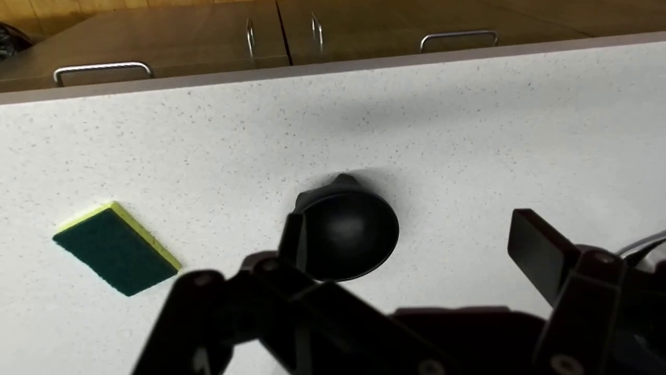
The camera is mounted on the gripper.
* **estimated width of the green-and-yellow sponge (centimeters):** 7.4
* **longest extent of the green-and-yellow sponge (centimeters):** 10.9
